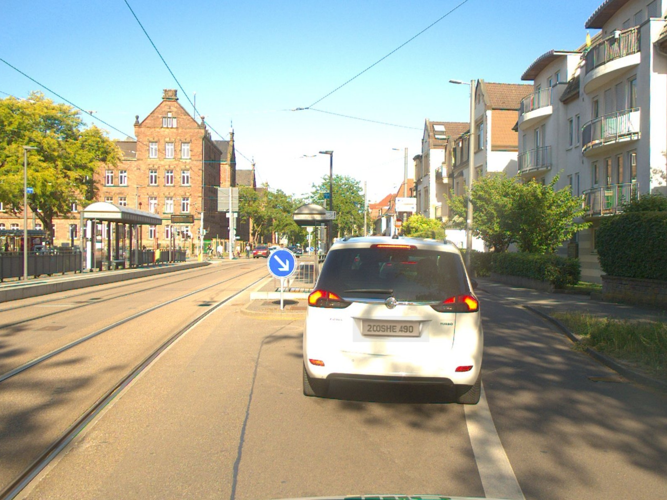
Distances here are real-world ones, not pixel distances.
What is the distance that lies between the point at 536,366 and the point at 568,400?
2.11 metres

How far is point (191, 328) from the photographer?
42.0 ft

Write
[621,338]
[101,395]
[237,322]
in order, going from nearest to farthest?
[101,395]
[621,338]
[237,322]

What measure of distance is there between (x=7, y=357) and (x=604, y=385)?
309 inches

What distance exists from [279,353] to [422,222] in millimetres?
50533

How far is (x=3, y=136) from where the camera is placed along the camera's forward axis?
177ft

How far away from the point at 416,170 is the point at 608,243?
58.1 m

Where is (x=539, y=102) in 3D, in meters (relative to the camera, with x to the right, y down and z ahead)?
(12.32, -8.39, 39.72)

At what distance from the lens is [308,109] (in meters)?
21.2

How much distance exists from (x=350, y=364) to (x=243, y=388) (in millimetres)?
1739

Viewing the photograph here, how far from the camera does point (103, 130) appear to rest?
56638 mm

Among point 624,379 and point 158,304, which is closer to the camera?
point 624,379

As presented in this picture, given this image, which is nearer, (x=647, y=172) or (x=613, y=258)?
(x=613, y=258)

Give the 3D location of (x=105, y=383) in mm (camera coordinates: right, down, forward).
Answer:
(-2581, 1437, 7756)

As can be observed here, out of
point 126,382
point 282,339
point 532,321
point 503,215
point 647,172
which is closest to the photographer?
point 126,382

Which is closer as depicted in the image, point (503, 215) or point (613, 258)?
point (613, 258)

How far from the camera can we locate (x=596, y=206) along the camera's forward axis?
27.4 metres

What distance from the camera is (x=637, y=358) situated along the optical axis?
920cm

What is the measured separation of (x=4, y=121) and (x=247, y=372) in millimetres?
52164

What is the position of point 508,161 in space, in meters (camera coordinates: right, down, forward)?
(12.97, -6.26, 49.40)

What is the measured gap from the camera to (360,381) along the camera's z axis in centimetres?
620

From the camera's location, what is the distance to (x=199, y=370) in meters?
8.60

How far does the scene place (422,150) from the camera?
70.6m
